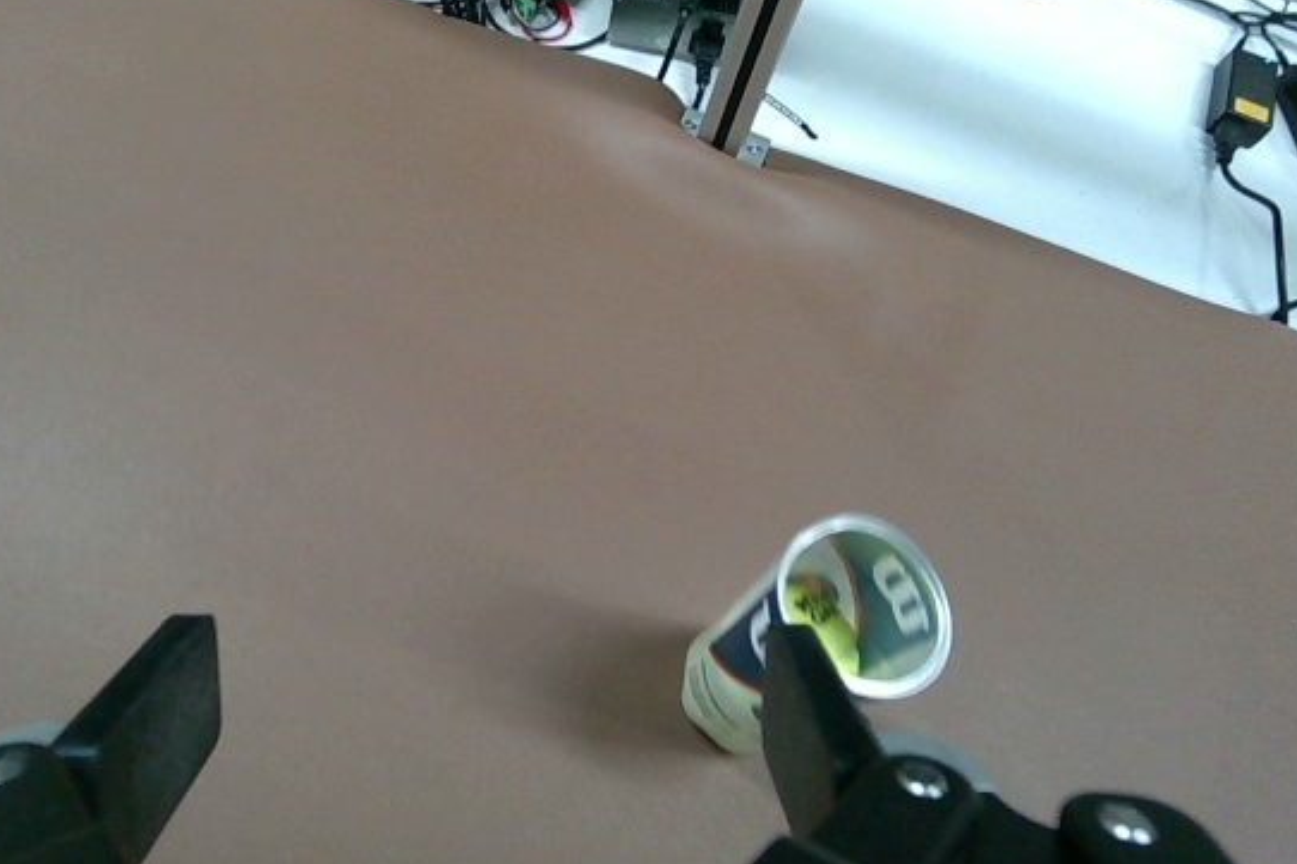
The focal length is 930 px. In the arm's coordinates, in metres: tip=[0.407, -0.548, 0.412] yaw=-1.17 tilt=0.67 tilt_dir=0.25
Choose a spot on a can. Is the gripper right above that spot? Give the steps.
Can: at (735, 659)
Going straight down, the gripper lands at: (454, 840)
Error right in the picture ≈ 0.134 m
Error up in the picture ≈ 0.071 m
Picture right, in the arm's axes = (cos(yaw), sin(yaw)) = (cos(-1.17), sin(-1.17)) = (0.390, -0.921)
Picture up, in the arm's axes = (-sin(yaw), cos(yaw)) = (0.921, 0.390)
Move = error right · picture right + error up · picture up = 0.134 · (0.390, -0.921) + 0.071 · (0.921, 0.390) = (0.118, -0.096) m
Goal = tip + move = (0.407, -0.548) + (0.118, -0.096) = (0.525, -0.644) m
Distance to move = √(0.118² + (-0.096)²) = 0.152 m
Lined up (within 0.02 m)? 0.152 ≥ 0.02, so no
